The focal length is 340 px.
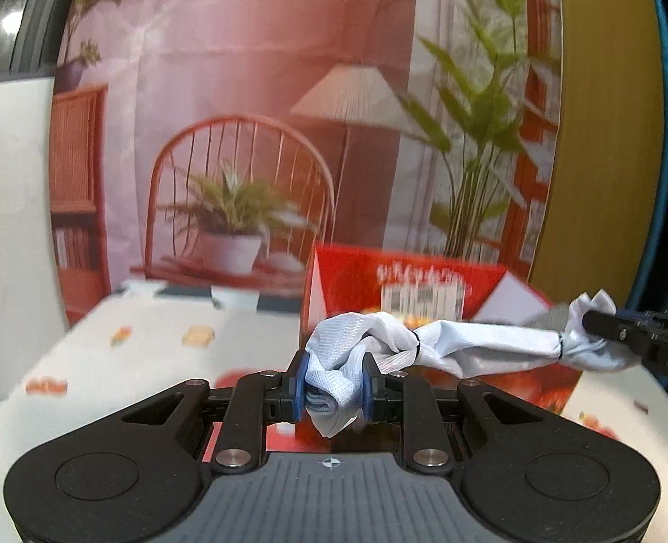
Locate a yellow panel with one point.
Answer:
(607,134)

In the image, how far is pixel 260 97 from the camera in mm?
601

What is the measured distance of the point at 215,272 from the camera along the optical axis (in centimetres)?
73.2

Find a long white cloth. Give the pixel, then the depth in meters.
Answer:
(473, 345), 0.174 meters

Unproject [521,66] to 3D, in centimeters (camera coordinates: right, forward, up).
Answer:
(42.9, 57.4, 47.2)

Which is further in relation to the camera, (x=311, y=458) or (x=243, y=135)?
(x=243, y=135)

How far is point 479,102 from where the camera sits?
0.613 m

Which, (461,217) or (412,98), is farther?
(461,217)

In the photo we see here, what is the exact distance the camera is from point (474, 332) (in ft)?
0.577

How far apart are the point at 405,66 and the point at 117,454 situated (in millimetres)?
729

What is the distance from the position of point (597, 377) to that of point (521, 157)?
502 mm

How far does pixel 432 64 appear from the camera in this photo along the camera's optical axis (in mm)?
583

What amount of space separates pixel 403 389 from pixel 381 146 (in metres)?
0.630

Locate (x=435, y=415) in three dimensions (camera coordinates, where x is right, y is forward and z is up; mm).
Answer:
(26, 77, -36)

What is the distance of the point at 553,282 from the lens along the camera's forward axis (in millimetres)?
730

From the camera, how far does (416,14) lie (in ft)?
1.768

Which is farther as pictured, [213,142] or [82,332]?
[213,142]

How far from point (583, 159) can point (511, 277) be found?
45.9 centimetres

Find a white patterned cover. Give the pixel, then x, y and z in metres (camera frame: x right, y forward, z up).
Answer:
(136, 336), at (-0.282, 0.415, -0.091)

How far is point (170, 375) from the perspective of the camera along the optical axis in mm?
355
